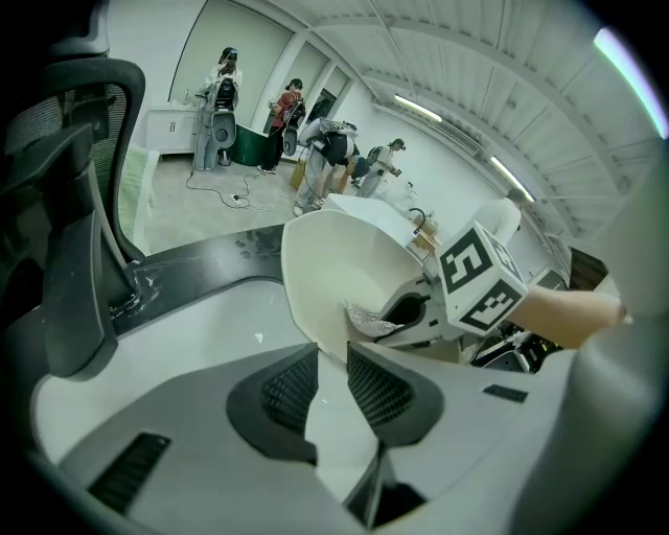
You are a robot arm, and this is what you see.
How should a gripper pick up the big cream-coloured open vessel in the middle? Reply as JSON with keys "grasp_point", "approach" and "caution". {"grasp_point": "the thin rim of the vessel", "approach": "open the jaws, place one on each side of the wall and close gently", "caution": "keep clear of the other gripper reaching inside and keep the vessel level"}
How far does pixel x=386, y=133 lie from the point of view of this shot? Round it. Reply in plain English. The distance between the lens and pixel x=386, y=133 is 3.6 m.
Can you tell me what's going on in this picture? A fisheye view past a pair of dark gripper jaws shows a cream-coloured vessel with a second gripper reaching into it, while several people stand in the background of a bright white room with a ribbed ceiling.
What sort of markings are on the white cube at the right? Black-and-white square fiducial-style patterns
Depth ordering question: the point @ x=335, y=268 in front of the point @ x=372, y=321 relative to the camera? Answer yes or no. no
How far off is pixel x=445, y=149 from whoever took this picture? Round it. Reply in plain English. From the viewpoint of this photo, pixel x=445, y=149 is 2.9 m away.
